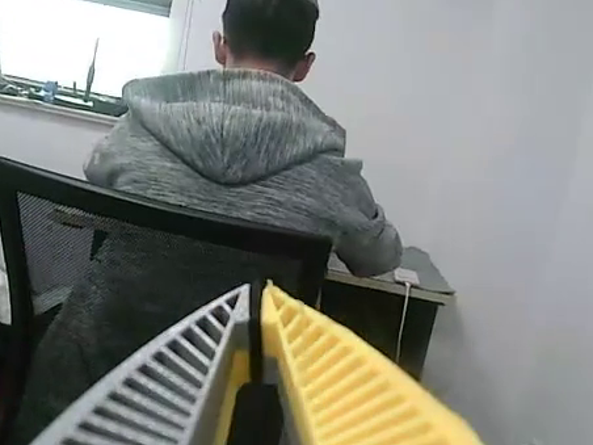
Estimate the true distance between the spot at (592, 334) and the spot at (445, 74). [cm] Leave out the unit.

77.8

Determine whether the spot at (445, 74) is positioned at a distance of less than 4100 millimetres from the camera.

Yes.

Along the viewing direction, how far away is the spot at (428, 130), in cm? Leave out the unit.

169.2

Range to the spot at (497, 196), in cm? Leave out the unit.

161.7

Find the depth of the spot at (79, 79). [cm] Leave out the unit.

180.1

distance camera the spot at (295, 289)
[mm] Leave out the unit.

746

